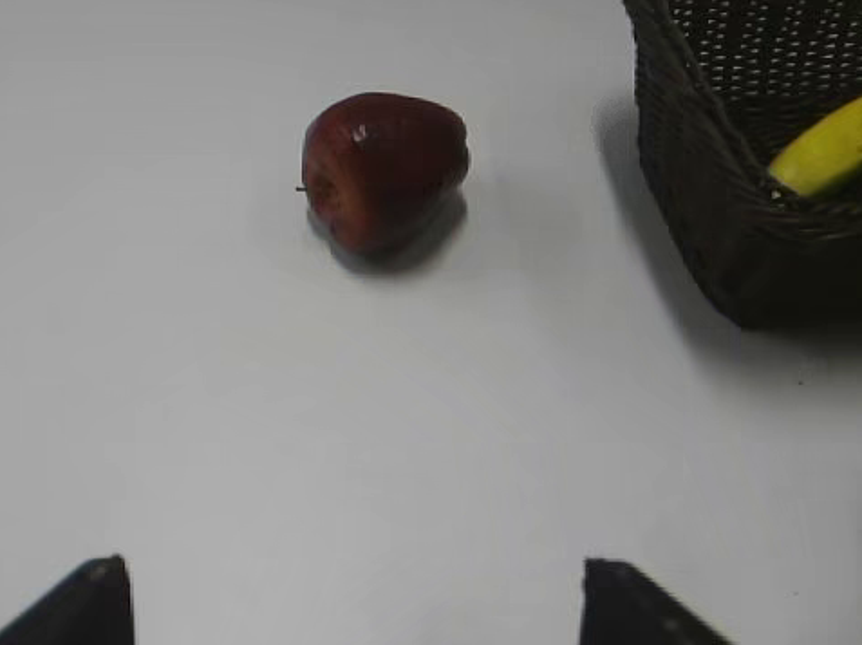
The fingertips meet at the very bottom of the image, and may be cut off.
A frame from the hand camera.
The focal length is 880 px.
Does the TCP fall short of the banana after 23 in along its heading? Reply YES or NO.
NO
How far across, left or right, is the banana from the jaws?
It comes to 9.4 in right.
